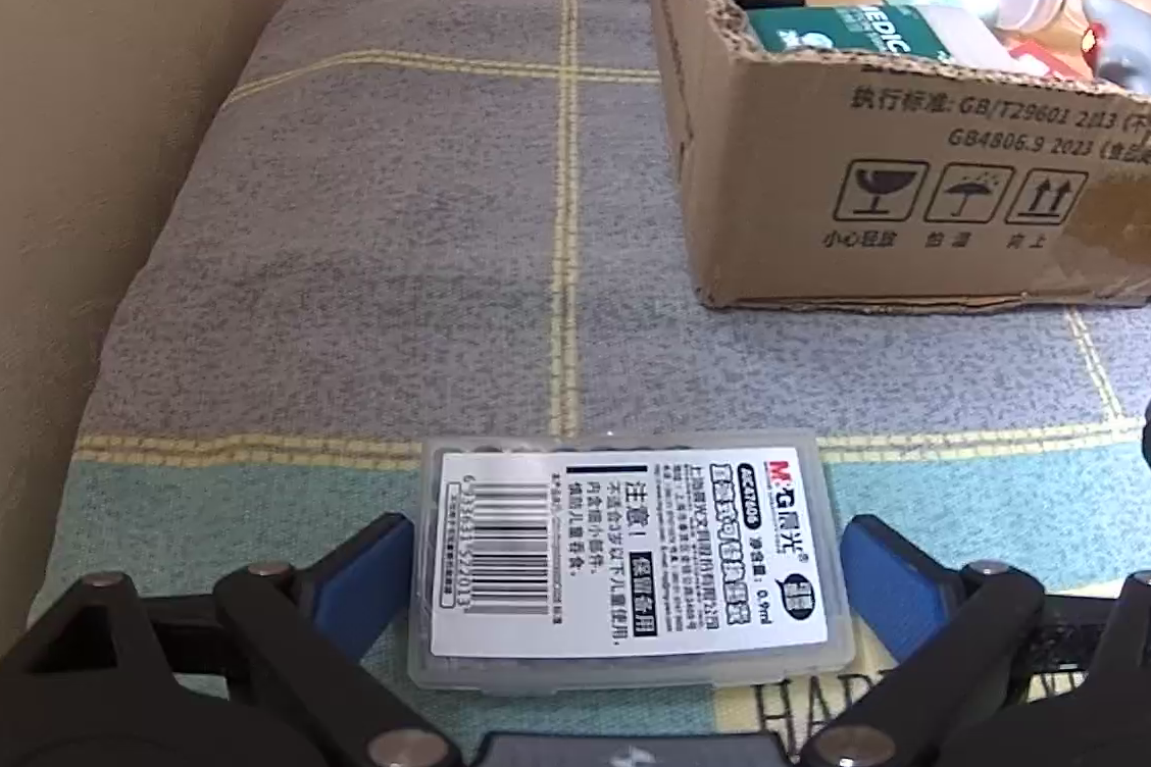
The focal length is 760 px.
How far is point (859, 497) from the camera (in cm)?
16.9
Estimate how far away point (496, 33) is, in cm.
27.4
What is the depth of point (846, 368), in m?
0.192
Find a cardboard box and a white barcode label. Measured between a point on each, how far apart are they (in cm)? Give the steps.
Cardboard box: at (835, 177), depth: about 16.1 cm
White barcode label: at (563, 555), depth: about 14.2 cm
Difference in the image plane: about 9.7 cm
Depth difference = 16.1 - 14.2 = 1.9 cm
Total distance = sqrt(difference in the image plane^2 + depth difference^2) = sqrt(9.7^2 + 1.9^2) = 9.9 cm
